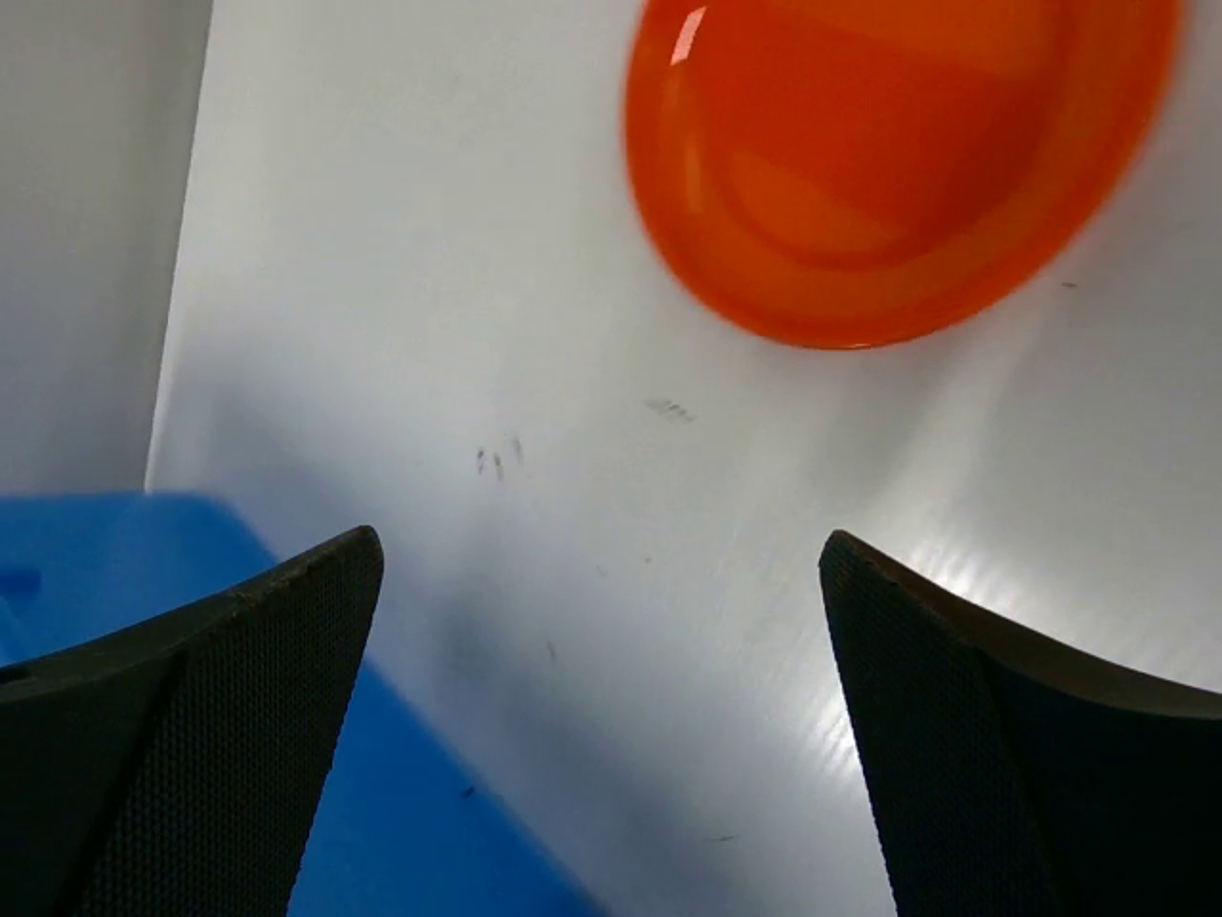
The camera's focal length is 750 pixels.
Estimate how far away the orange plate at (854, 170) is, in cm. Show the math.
True span ≈ 13.8 cm
Edge pixels: (631, 173), (1121, 173)
Span in the image = 1121 − 631 = 490 px
Depth = focal length × true span / span in the image = 750 × 13.8 / 490 = 21.1 cm
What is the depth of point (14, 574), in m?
0.31
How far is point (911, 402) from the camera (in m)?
0.22
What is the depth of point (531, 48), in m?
0.29
